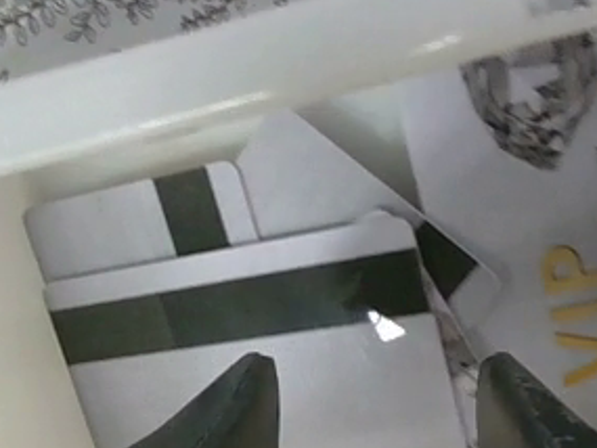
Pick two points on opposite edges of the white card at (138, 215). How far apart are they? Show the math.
Physical size ≈ 1.6 cm
Opposite edges: (130, 182), (149, 260)
Size in pixels = √((149 − 130)² + (260 − 182)²) = 80 px
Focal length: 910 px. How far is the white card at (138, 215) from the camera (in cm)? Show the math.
Distance = focal length × physical size ÷ size in pixels = 910 × 1.6 ÷ 80 = 18.2 cm
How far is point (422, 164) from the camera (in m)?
0.167
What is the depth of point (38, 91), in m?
0.103
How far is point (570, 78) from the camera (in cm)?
16.0
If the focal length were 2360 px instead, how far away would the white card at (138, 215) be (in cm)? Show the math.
Distance = focal length × physical size ÷ size in pixels = 2360 × 1.6 ÷ 80 = 47.2 cm
